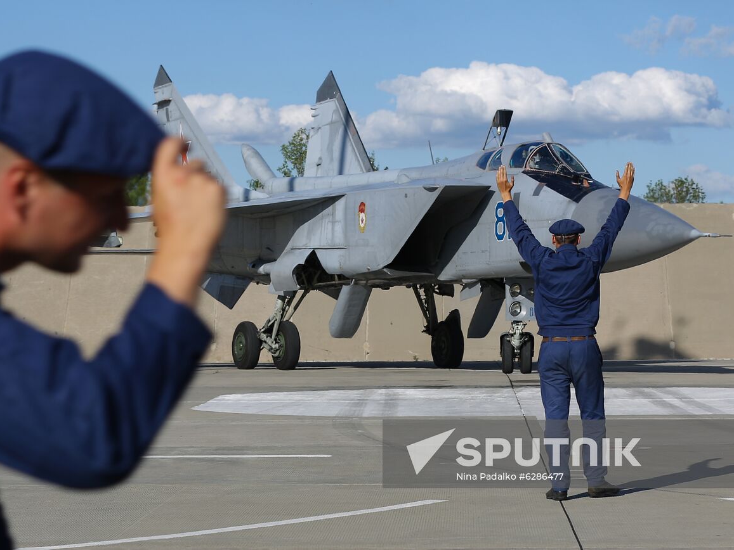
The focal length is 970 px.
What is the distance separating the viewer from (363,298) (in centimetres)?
1830

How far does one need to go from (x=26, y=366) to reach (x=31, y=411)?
0.05m

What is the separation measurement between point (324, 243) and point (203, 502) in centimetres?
1263

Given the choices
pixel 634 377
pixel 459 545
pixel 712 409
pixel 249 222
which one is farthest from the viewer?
pixel 249 222

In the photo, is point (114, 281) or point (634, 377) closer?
point (634, 377)

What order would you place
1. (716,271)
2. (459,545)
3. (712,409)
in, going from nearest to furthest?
(459,545), (712,409), (716,271)

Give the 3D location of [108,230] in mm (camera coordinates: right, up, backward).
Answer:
(-331, 57, -1239)

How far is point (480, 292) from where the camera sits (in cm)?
1766

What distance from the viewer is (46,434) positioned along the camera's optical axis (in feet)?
3.43

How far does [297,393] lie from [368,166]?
33.8ft

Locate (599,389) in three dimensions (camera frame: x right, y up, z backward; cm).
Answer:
(152, -75, -638)

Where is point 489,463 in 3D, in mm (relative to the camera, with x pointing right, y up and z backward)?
(937, -1444, -7470)

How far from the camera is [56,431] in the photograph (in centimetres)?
105

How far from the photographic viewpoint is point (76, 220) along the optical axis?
1175mm

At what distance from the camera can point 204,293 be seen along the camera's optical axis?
26.8m

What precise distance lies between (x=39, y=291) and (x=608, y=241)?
24.0m

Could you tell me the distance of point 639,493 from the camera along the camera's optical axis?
21.0 ft

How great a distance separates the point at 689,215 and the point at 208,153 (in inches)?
520

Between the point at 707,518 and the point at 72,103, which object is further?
the point at 707,518

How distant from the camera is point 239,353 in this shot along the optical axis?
19.9 metres

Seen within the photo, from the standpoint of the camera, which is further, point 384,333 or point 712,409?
point 384,333

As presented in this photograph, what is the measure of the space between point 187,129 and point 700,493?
1833 centimetres

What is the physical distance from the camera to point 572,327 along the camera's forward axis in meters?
6.40
